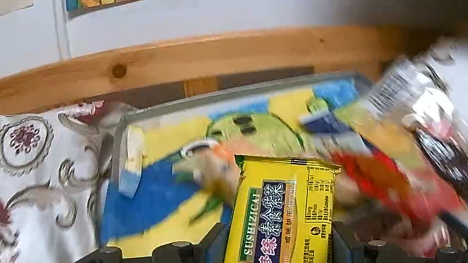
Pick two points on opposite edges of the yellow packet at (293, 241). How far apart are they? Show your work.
True size ≈ 4.4 cm
Endpoints: (228, 237), (330, 244)
Size in pixels = √((330 − 228)² + (244 − 237)²) = 102 px
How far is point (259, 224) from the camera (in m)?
0.14
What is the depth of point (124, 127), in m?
0.39
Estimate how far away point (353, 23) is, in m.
0.52
